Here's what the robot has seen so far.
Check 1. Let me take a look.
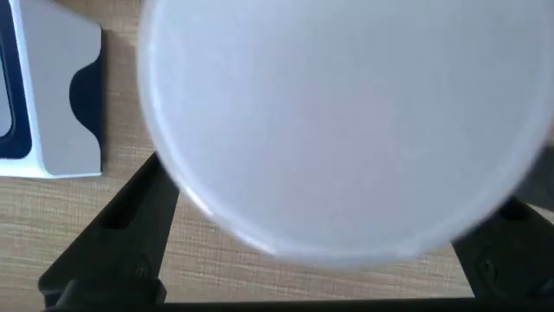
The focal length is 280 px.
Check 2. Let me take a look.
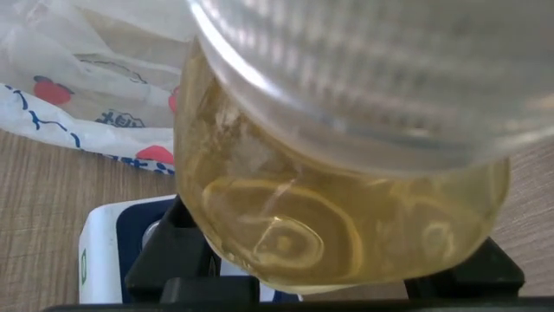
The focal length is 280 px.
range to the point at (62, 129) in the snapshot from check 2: 208 mm
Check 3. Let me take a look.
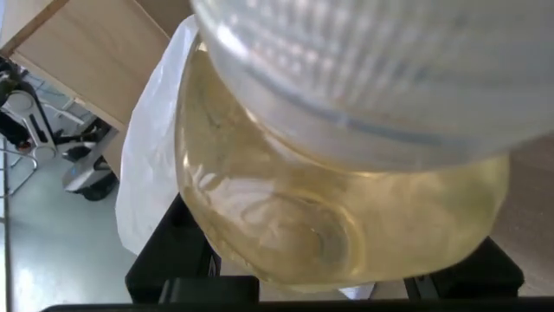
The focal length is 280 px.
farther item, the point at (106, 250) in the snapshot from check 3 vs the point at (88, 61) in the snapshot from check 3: the point at (106, 250) in the snapshot from check 3
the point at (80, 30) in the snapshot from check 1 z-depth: 184 mm
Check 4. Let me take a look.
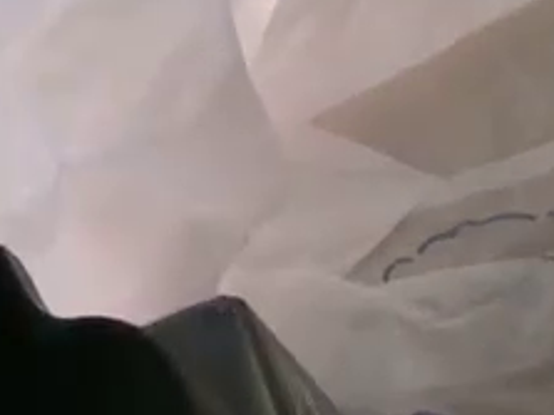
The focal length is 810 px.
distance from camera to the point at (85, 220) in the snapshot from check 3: 1801 mm
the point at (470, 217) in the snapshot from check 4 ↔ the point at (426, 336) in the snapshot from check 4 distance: 36 mm
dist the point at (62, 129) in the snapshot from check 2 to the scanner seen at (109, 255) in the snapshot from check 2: 123 mm
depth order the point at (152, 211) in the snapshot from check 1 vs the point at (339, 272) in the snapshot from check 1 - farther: the point at (339, 272) in the snapshot from check 1
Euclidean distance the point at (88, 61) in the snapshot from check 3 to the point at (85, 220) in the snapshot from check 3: 1544 mm
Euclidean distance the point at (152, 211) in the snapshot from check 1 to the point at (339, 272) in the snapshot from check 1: 164 mm
